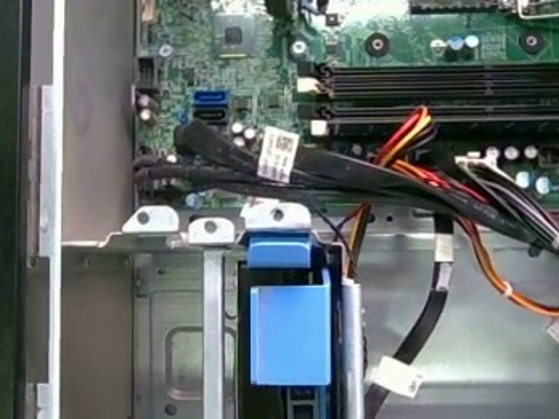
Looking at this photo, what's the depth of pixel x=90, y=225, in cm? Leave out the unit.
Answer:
24.9
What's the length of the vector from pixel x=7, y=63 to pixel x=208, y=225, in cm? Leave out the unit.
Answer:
6.5
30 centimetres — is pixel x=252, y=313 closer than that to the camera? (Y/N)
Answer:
Y
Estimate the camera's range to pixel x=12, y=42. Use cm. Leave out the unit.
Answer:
15.9
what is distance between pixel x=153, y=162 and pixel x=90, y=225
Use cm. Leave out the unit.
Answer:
4.6
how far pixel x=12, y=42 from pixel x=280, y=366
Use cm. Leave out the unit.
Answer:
10.7
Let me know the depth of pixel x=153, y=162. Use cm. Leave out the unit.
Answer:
28.2
